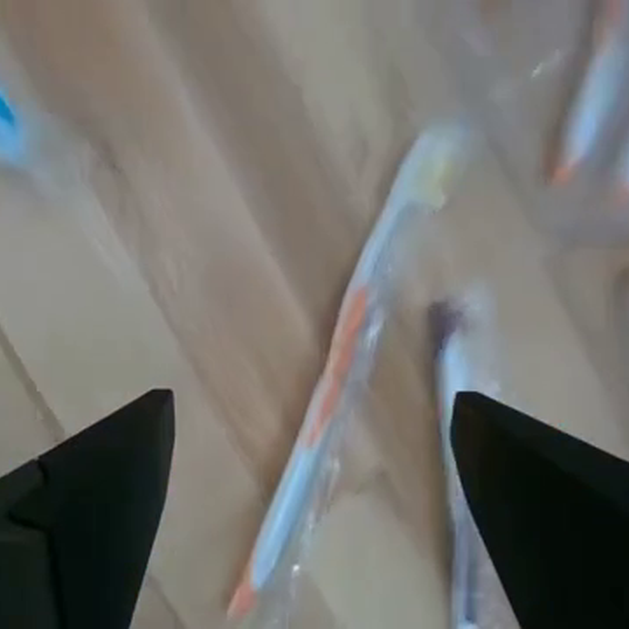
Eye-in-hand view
how much do i slide the jaws over and up or down so they're lined up on the toothbrush at <428, 168>
I need it in cm.
Answer: Right by 5.6 centimeters / up by 3.2 centimeters.
Checking: how far is the toothbrush at <428, 168> from my camera right now? I need it in cm.
Answer: 22.3 centimeters.
